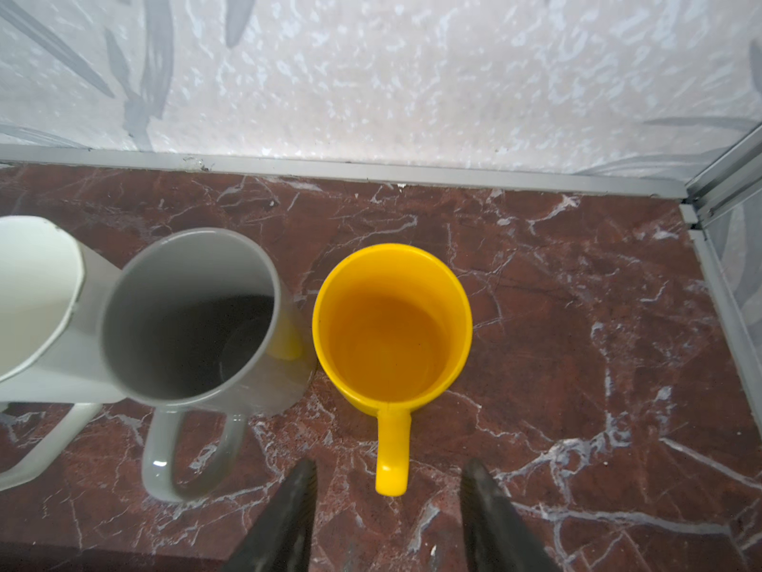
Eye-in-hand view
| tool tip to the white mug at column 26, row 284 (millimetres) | 223 |
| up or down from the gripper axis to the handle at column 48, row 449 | down |
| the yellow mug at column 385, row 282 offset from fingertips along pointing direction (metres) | 0.121 |
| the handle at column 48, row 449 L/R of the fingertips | left |
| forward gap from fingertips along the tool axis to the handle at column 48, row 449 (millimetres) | 59 |
